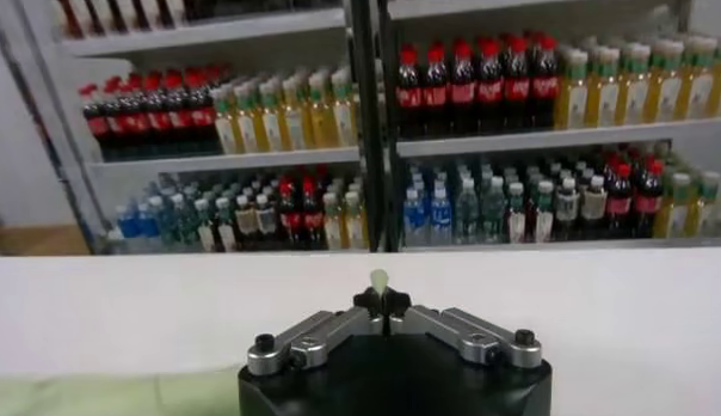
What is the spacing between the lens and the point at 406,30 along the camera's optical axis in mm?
1251

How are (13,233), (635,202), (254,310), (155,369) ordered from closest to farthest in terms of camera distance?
(155,369)
(254,310)
(635,202)
(13,233)

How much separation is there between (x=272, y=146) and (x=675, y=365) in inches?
42.47

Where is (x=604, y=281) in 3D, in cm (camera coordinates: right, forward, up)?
(22.8, 35.6, -6.9)

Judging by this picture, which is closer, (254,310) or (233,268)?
(254,310)

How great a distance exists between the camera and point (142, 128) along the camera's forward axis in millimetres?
1219

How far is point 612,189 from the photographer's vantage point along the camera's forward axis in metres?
1.063

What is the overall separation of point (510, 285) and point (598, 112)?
870mm

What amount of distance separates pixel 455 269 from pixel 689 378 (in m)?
0.198

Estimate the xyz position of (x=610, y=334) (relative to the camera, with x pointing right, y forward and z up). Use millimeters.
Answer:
(199, 302, -100)

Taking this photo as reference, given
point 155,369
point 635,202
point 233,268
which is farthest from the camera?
point 635,202

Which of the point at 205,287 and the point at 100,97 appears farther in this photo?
the point at 100,97

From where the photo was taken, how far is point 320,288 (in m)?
0.396

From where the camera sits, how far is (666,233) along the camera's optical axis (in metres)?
1.072

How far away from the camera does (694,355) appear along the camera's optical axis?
0.905 feet

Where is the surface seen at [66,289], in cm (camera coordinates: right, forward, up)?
(-33.2, 44.6, -9.2)

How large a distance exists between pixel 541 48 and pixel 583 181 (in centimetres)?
39.4

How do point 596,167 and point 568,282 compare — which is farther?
point 596,167

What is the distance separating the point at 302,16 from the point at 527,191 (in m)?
0.806

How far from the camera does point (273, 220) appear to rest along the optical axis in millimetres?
1271

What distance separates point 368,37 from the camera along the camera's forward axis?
0.951m

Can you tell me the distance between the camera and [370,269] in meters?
0.417

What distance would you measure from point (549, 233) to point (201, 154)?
3.547ft
